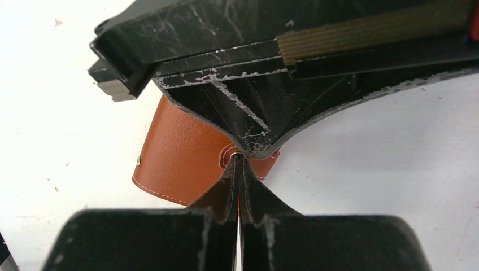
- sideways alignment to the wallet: Left 3.2 centimeters
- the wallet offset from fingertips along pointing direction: 0.6 centimeters
